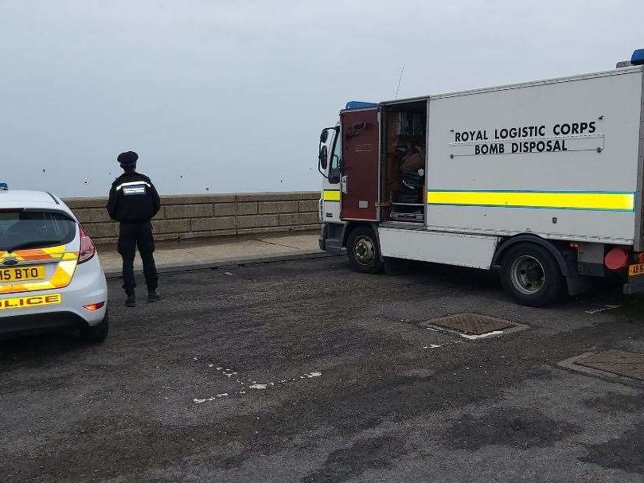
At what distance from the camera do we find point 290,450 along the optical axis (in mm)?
4035

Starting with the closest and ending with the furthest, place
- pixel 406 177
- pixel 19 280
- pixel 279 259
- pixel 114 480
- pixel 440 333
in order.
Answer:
pixel 114 480 → pixel 19 280 → pixel 440 333 → pixel 406 177 → pixel 279 259

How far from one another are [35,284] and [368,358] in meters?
2.96

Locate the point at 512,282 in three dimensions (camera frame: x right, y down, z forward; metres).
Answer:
(2.35, 0.50, 8.28)

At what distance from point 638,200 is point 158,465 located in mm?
5565

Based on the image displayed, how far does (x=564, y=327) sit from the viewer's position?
711cm

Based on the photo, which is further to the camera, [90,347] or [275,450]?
[90,347]

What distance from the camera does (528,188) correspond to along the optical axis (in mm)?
8050

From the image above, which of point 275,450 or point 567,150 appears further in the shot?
point 567,150

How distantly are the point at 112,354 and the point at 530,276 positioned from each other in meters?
4.97

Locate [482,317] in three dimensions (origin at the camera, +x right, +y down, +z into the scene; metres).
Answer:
(1.82, 0.85, 7.59)

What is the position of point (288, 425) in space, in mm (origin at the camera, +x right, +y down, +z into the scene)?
(-221, 1216, 4442)

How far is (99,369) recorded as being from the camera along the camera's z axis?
5749 millimetres

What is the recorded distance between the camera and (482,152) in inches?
336

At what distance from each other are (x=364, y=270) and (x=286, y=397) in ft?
19.3

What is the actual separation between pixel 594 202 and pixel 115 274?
709 cm

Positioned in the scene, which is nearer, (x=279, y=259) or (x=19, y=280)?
(x=19, y=280)

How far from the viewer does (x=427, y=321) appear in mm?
7365

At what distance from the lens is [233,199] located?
15027mm

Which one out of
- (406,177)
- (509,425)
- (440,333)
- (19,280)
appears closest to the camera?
(509,425)

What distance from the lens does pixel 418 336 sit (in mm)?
6748

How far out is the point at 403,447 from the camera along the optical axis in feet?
13.3

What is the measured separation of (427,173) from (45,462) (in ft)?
21.6
